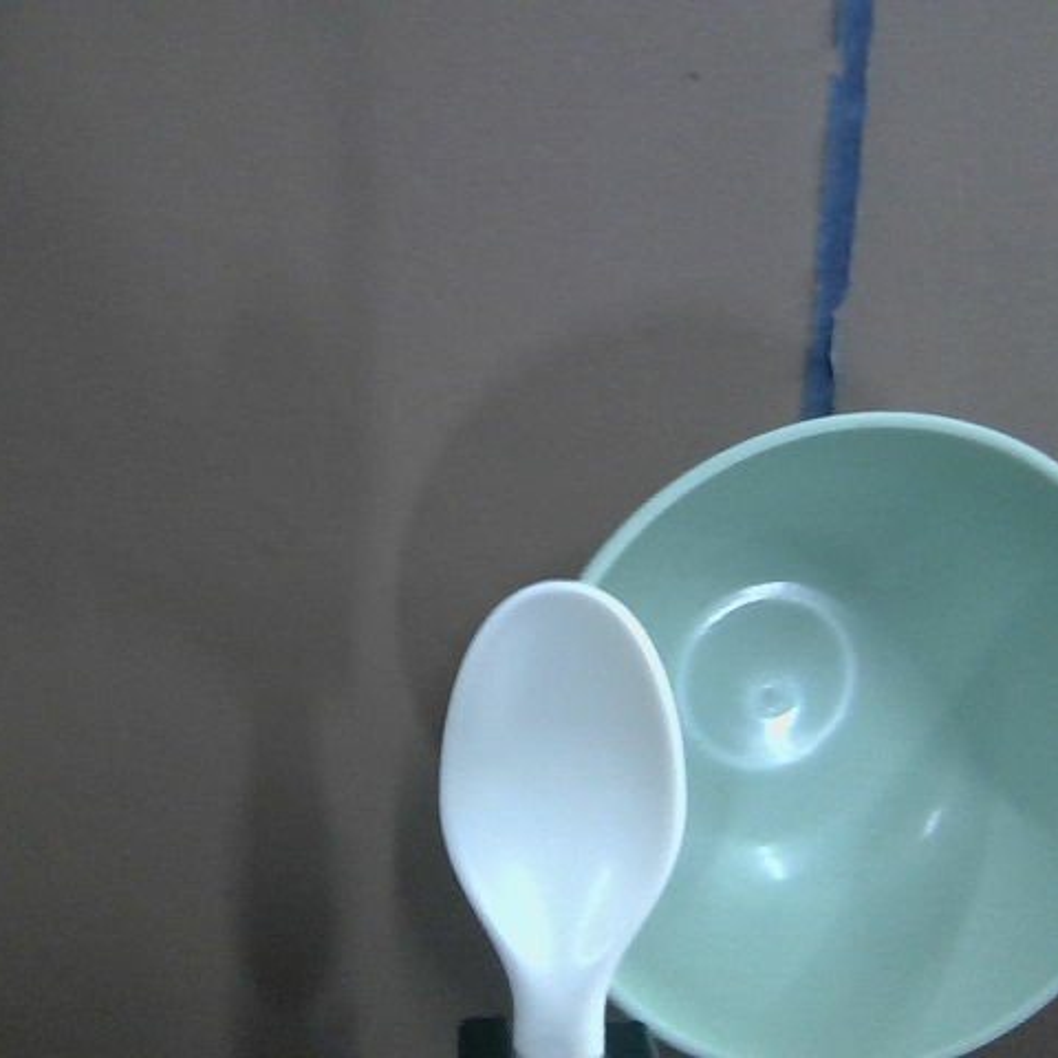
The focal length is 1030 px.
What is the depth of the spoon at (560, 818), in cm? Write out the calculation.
Actual size ≈ 3.6 cm
Endpoints: (441, 818), (682, 818)
Size in the image = 682 − 441 = 241 px
Distance from the camera = focal length × actual size / size in the image = 1030 × 3.6 / 241 = 15.4 cm
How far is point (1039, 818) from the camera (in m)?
0.24
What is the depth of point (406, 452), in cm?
24.8
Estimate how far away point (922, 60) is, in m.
0.25
